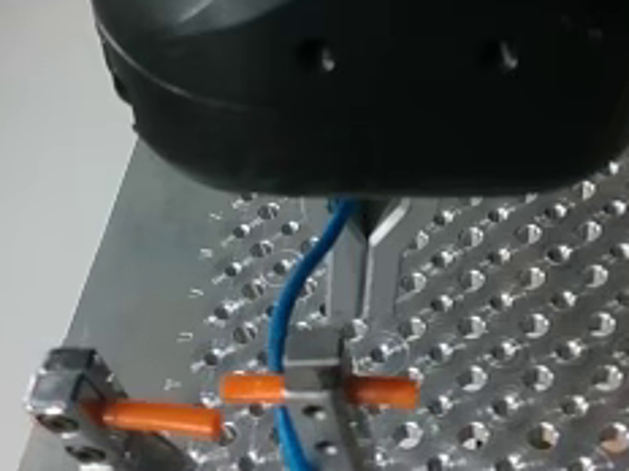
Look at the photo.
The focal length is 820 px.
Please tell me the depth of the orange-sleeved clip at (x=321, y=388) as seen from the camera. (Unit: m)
Maybe 0.078 m.
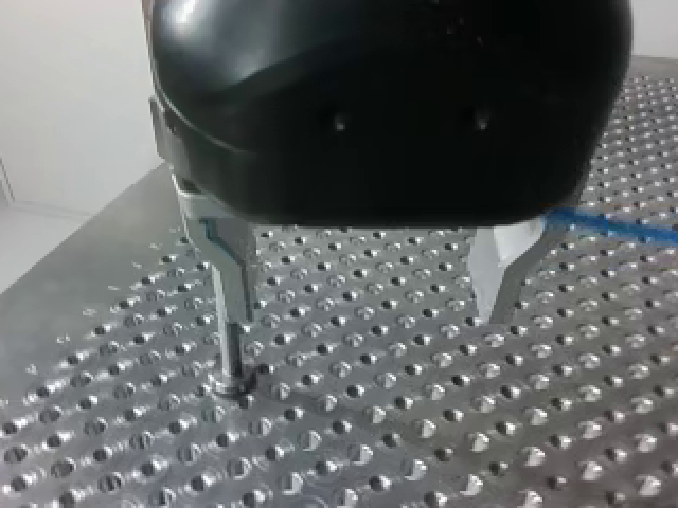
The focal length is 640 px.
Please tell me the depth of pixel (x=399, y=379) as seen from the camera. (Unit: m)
Maybe 0.271 m.
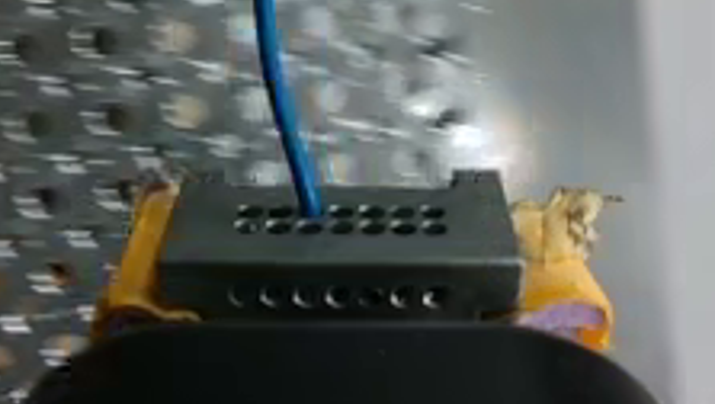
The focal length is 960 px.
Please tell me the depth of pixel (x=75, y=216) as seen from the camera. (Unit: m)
Maybe 0.251 m.
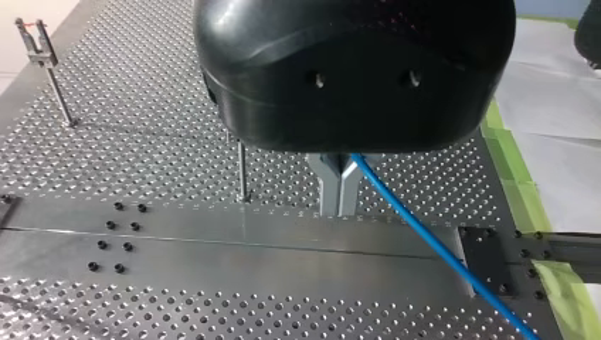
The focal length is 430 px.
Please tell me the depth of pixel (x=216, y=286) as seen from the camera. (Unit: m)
Maybe 0.497 m.
